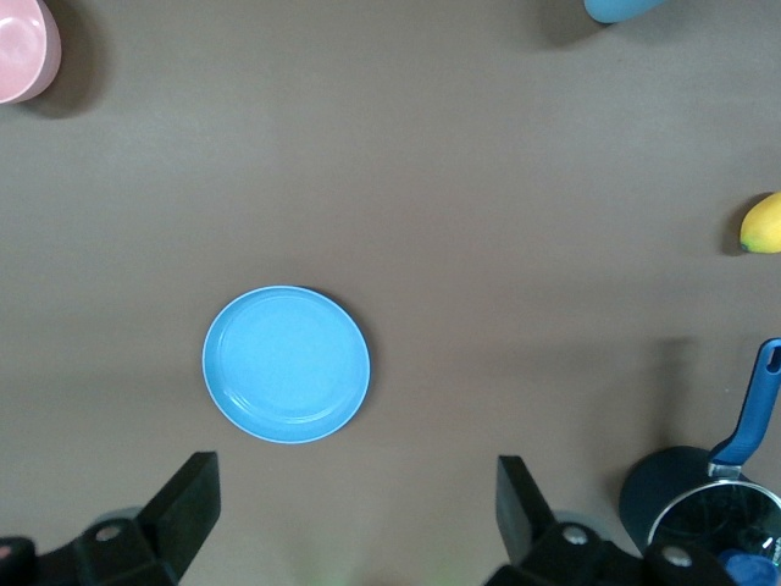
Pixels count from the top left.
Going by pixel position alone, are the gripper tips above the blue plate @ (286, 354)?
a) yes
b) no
b
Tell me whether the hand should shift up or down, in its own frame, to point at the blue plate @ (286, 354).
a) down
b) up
a
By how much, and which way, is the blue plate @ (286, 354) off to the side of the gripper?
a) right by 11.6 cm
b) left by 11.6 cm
b
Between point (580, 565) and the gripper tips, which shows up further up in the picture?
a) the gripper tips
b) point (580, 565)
a
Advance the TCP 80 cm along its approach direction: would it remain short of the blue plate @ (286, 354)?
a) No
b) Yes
a
